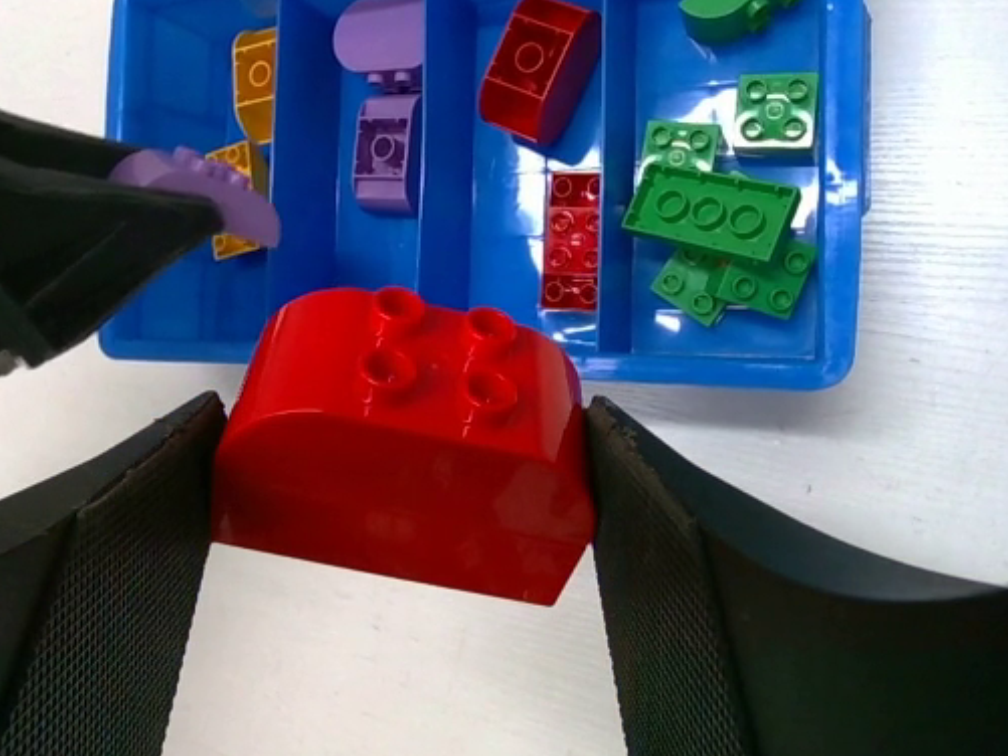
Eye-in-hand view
**I'm curious how wide the large red lego @ 403,441 is.**
About 56mm.

**Hey, which is nearer the camera, the purple lego @ 180,173 or the large red lego @ 403,441?**
The large red lego.

